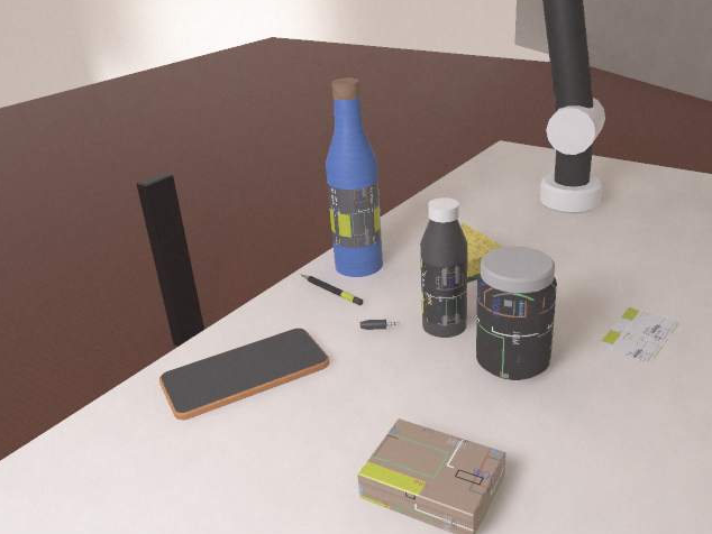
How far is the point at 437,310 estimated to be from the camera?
27.64 inches

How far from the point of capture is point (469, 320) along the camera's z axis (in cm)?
74.1

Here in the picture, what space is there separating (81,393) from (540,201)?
1.46m

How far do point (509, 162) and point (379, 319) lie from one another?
518 millimetres

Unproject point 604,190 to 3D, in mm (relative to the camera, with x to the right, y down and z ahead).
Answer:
(376, -116, 1025)

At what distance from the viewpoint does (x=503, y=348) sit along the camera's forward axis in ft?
2.06

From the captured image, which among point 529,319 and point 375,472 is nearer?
point 375,472

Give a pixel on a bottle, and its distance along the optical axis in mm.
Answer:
(353,187), 786 mm

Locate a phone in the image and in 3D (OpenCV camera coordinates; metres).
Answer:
[242, 373], at (-0.110, 0.102, 0.675)

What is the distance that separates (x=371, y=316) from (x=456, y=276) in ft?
0.40

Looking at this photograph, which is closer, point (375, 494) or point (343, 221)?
point (375, 494)

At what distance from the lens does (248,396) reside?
0.65 meters

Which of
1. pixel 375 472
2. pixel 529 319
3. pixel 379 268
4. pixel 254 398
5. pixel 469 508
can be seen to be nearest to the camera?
pixel 469 508

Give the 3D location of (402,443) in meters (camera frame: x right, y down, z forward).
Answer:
(0.037, 0.140, 0.547)

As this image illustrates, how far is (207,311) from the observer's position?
226.8 cm

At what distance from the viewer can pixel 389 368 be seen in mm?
677

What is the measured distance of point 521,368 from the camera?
0.63 metres

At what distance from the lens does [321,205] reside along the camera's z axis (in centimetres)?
296.6

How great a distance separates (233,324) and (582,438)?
387 mm

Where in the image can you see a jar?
(516, 312)
